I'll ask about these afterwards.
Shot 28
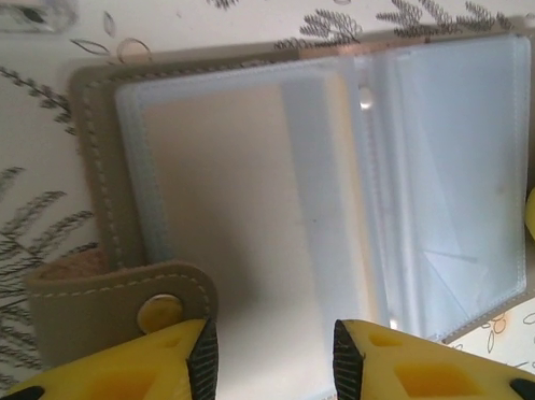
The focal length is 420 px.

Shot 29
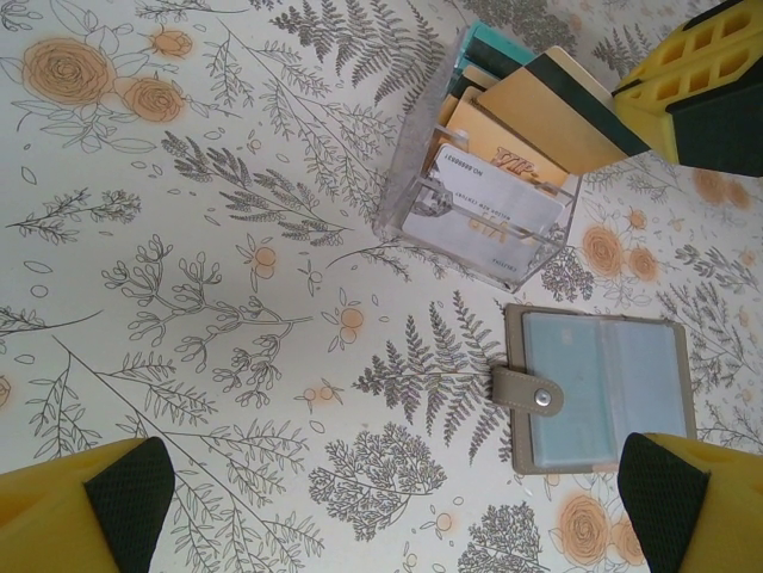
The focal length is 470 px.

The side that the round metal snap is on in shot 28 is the left.
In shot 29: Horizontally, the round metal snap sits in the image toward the right.
